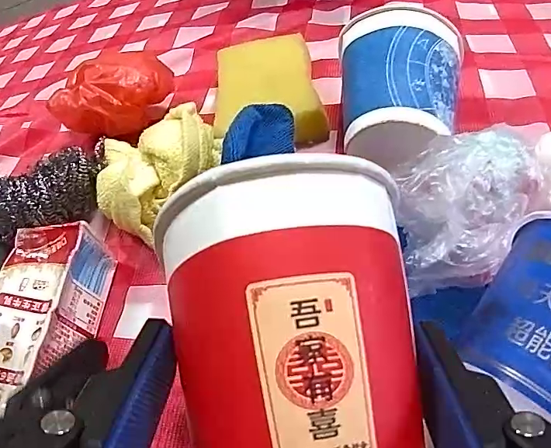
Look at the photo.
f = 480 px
The picture puts the red paper cup at x=293, y=345 at a depth of 3.7 inches.
The range from the camera to the spot at x=514, y=380 is 4.1 inches.
From the lens, the spot at x=493, y=398 is about 3.3 inches away.
From where the picture was taken, the spot at x=449, y=274 is about 6.6 inches away.
From the camera's viewpoint, the closer of the spot at x=485, y=74 and the spot at x=38, y=404 is the spot at x=38, y=404.
The range from the camera to the spot at x=354, y=281 is 3.9 inches.
A string stretched from the red paper cup at x=293, y=345 to the spot at x=449, y=274 would measure 3.8 inches.
Along the camera's viewing axis, the spot at x=412, y=265 is 6.8 inches out.
